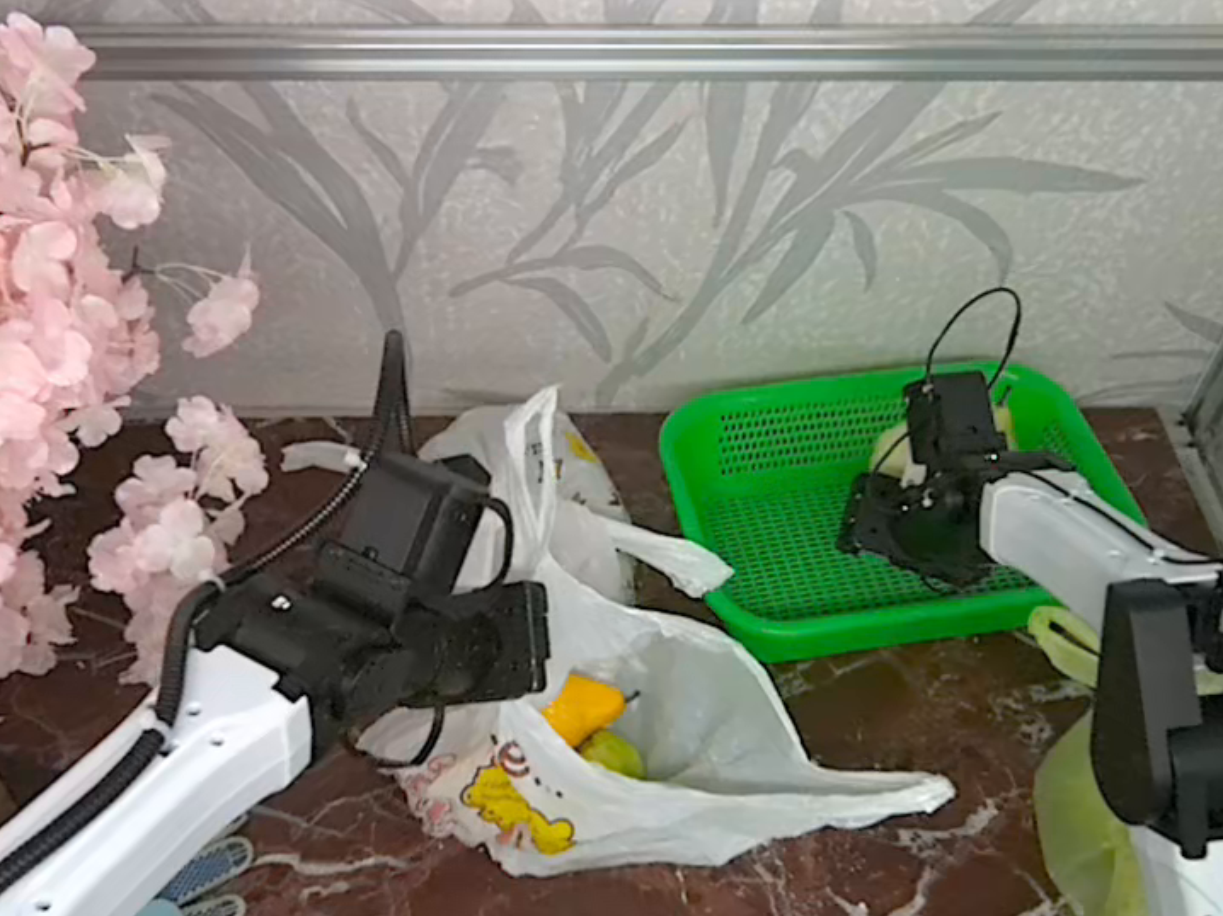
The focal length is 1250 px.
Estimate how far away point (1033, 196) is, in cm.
109.6
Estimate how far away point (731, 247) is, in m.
1.139
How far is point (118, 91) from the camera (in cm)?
100.1
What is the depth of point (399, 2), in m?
0.953
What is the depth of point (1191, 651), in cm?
67.2
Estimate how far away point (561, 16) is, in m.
0.967
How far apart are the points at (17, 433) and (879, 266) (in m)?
0.812
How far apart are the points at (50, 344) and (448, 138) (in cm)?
55.4
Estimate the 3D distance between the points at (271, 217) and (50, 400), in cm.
56.0
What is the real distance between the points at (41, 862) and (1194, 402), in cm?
117.2
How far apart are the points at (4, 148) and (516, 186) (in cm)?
56.0
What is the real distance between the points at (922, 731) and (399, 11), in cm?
69.9
